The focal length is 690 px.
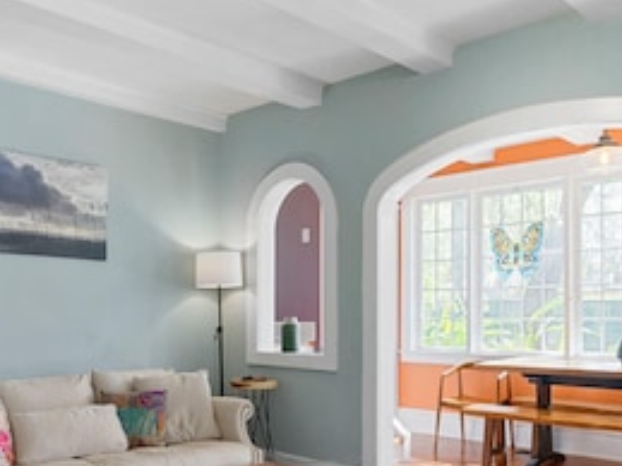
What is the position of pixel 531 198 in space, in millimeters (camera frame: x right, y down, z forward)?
(1976, -279, 6420)

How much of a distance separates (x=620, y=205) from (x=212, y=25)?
3.78m

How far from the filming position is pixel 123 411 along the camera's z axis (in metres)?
3.93

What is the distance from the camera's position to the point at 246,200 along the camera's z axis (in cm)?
522

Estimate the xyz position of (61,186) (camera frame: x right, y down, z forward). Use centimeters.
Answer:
(-160, -28, 440)

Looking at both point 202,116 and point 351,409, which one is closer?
point 351,409

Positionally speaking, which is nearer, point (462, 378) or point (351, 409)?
point (351, 409)

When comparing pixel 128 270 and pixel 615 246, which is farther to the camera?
pixel 615 246

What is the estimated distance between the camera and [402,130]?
4.42 m

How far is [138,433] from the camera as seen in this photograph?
388cm

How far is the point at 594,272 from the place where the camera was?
5.96 m

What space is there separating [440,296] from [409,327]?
1.52 feet

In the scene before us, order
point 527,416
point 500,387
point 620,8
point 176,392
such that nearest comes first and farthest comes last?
point 620,8, point 176,392, point 527,416, point 500,387

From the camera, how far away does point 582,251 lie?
6035 mm

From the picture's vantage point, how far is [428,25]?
3922mm

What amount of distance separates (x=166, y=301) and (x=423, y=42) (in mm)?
2470

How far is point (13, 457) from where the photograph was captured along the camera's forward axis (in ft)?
11.1

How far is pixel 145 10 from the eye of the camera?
3624 mm

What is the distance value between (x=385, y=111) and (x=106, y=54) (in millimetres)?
1726

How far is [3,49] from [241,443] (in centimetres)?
269

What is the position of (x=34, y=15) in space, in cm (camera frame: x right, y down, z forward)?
(-137, -105, 351)

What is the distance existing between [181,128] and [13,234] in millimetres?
1584

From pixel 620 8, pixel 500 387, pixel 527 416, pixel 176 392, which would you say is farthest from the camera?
pixel 500 387
